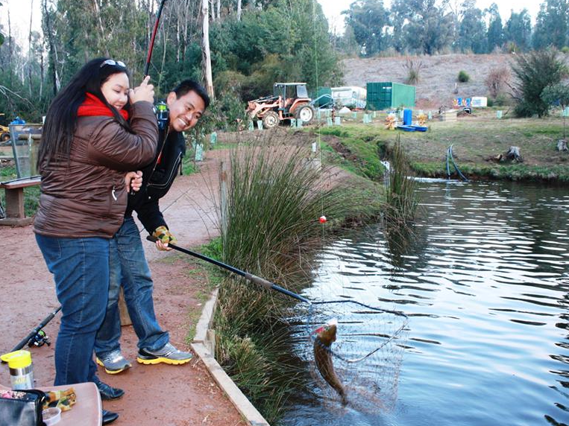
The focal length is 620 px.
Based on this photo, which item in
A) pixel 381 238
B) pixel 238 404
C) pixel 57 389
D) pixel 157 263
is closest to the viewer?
pixel 57 389

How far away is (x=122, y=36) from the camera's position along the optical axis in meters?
26.0

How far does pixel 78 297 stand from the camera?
107 inches

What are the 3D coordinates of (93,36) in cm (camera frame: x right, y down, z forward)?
(-795, -736, 2613)

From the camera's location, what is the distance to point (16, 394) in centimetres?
230

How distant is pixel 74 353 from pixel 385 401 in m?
2.12

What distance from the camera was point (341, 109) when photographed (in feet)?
92.4

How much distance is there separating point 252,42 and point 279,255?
28243 millimetres

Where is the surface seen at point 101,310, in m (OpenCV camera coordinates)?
(-0.82, 0.44, 2.80)

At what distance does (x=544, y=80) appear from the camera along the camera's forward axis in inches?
831

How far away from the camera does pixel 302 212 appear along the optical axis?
5502 millimetres

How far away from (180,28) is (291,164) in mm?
33071

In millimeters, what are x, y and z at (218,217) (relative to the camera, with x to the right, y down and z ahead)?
(-617, 46, 5849)

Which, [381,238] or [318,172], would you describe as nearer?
[318,172]

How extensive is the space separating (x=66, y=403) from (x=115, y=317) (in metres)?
0.84

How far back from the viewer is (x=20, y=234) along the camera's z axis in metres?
7.66

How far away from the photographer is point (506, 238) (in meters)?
8.92

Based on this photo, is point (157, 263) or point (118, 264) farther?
point (157, 263)

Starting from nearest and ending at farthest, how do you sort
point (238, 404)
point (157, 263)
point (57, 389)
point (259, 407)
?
1. point (57, 389)
2. point (238, 404)
3. point (259, 407)
4. point (157, 263)

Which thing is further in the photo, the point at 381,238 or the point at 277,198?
the point at 381,238

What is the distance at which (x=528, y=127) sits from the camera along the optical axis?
18627 millimetres

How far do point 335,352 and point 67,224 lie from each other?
8.20ft

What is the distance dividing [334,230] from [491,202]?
5.58m
